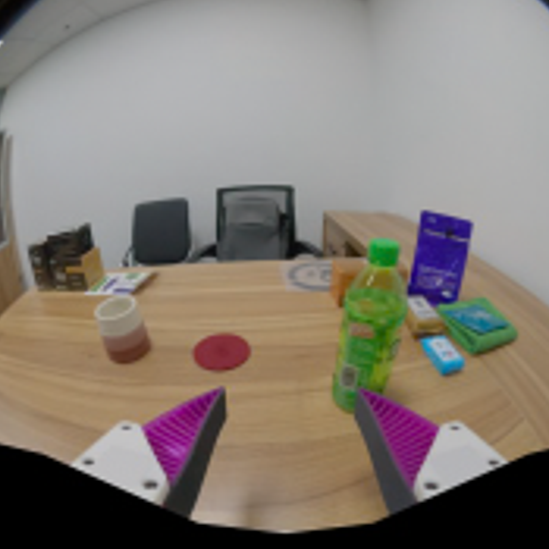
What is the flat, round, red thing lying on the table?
It looks like a coaster
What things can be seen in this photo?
Table, two chairs, cup, green bottle, red disc, purple pouch, green cloth, small boxes, gripper jaws
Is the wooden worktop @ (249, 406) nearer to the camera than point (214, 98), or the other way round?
the wooden worktop @ (249, 406)
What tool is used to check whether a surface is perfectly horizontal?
A spirit level
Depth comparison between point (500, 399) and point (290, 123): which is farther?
point (290, 123)
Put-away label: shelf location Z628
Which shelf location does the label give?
Z628
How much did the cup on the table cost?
Can't tell from the photo
